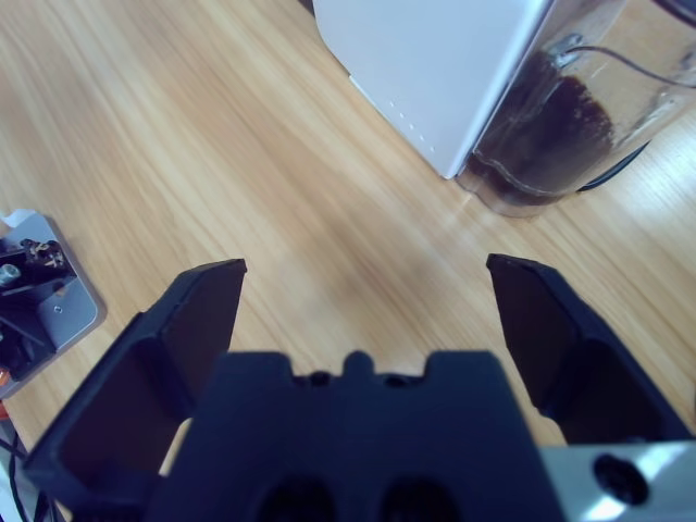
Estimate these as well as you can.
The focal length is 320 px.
- distance camera to the surface at (358, 263): 24.8 cm
- the surface at (133, 299) depth value: 24.6 cm
- the surface at (430, 66) depth (from camera): 18.3 cm
- the surface at (17, 326) depth: 21.6 cm
- range to the surface at (624, 410): 6.5 cm
- real distance the surface at (624, 410) to the surface at (133, 299): 29.0 cm
- the surface at (116, 173) distance to camera: 26.5 cm
- the surface at (3, 210) depth value: 26.2 cm
